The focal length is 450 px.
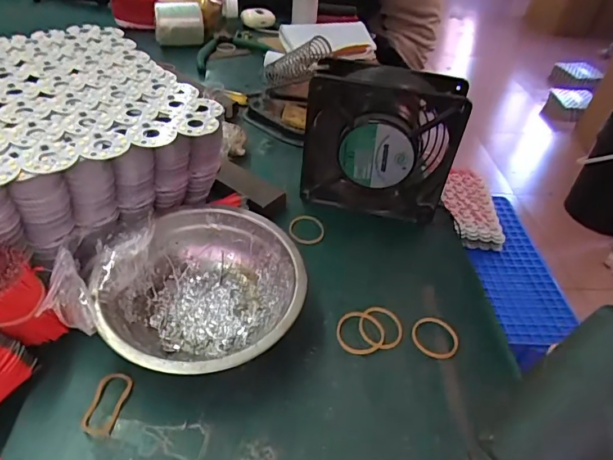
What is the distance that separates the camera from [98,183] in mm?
289

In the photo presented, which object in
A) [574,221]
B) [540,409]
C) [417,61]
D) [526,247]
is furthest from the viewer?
[574,221]

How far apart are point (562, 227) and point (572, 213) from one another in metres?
0.09

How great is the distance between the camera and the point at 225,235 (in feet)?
1.09

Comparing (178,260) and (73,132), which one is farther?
(178,260)

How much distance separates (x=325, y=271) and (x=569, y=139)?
2134 millimetres

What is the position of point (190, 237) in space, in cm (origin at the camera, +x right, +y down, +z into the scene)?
(-8.4, 0.6, 32.8)

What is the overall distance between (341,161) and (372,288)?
10.7 centimetres

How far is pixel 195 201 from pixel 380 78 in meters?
0.18

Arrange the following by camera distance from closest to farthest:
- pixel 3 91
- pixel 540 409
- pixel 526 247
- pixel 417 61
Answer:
1. pixel 540 409
2. pixel 3 91
3. pixel 526 247
4. pixel 417 61

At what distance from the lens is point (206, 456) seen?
24.1 cm

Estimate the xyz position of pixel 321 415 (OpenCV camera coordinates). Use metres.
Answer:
(0.009, 0.109, 0.266)

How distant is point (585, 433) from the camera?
6.33 inches

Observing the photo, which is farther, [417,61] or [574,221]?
[574,221]

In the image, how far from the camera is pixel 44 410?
25.1cm

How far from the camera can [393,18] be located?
1.02 metres

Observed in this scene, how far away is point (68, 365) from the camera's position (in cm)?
27.2

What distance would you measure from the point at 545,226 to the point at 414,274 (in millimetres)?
1610

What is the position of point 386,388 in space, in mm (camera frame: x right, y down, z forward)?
(51, 100, 285)

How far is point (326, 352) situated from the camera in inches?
11.76

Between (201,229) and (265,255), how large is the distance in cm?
5.0

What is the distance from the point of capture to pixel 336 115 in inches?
13.95

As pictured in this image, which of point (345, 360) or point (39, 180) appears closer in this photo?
point (39, 180)
